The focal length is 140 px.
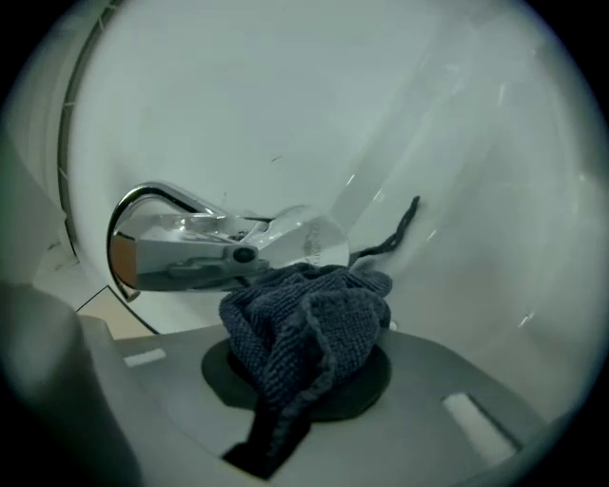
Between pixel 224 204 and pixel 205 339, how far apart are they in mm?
174

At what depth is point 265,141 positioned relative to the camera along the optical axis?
146mm

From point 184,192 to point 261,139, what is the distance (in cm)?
10.5

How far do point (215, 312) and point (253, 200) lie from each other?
28.4 centimetres

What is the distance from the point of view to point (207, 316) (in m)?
0.297

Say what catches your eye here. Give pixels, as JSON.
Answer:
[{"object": "cloth", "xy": [307, 320]}, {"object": "dark strand", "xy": [395, 237]}, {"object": "faucet", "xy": [189, 246]}]

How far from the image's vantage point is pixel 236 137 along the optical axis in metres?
0.147

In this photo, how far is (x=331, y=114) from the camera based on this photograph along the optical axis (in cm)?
12.5

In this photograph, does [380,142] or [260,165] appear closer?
[380,142]

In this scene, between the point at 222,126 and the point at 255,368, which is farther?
the point at 222,126

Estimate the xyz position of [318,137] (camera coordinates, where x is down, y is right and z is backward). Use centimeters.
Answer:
(-11.4, 1.6, -13.8)

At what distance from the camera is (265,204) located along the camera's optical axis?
0.584 feet

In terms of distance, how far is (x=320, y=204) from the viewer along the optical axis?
0.543 ft

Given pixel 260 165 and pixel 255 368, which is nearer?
pixel 255 368

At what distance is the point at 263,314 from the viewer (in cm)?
6.1

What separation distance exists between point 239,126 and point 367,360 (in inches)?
9.61

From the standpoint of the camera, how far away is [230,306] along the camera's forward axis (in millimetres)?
67

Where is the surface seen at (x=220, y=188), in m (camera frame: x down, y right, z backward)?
(-0.072, -0.116, -0.176)
